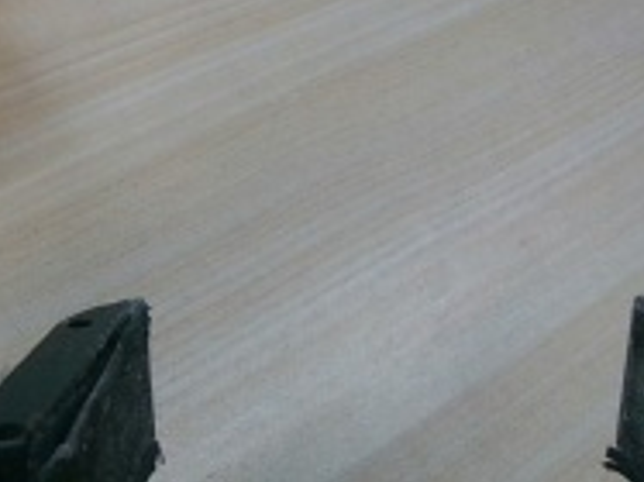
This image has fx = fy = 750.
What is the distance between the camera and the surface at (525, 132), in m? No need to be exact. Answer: Roughly 0.18 m
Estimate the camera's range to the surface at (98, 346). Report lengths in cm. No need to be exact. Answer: Roughly 8 cm
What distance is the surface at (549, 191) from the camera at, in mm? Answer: Roughly 173 mm
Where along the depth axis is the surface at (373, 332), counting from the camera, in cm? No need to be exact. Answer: Roughly 15 cm
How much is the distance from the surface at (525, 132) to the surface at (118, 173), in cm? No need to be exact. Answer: Roughly 10 cm
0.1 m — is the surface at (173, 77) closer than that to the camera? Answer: No
